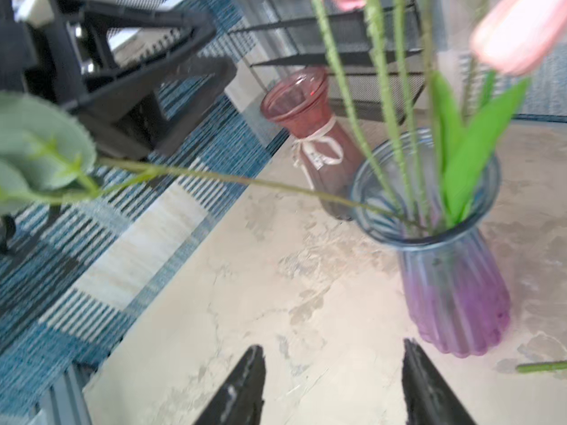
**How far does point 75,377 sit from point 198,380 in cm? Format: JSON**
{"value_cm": 31.1}

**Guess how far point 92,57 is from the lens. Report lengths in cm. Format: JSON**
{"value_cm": 17.9}

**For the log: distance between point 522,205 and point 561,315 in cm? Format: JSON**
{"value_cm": 13.6}

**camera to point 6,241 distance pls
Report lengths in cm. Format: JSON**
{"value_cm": 57.1}

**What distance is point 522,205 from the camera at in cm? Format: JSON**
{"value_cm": 35.1}

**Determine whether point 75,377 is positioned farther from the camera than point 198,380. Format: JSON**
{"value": true}

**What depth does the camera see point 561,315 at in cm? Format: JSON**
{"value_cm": 27.3}

